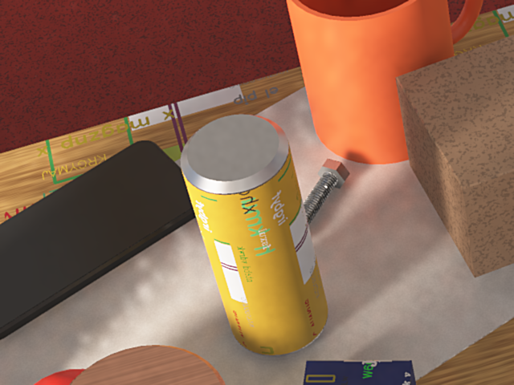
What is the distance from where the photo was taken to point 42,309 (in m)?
0.904

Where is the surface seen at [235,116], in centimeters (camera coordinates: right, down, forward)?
(-1.0, -3.7, 79.2)

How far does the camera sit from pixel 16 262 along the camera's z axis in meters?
0.927

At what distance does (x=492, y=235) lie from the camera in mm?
849

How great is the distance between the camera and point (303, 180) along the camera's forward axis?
3.090 feet

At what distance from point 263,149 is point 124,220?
0.605 ft

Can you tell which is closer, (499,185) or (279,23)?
(499,185)

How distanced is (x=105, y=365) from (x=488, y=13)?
0.420 meters

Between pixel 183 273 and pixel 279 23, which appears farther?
pixel 279 23

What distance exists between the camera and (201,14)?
7.219ft

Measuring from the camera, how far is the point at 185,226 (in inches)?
36.78

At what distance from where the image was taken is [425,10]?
2.862 feet

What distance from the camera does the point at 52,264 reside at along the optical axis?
36.27 inches

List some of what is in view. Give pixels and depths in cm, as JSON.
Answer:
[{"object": "bolt", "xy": [324, 186], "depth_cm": 92.0}]

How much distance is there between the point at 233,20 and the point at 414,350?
54.25 inches

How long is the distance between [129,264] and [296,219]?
0.157m

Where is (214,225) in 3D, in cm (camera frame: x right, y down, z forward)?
(-2.0, 1.6, 78.5)
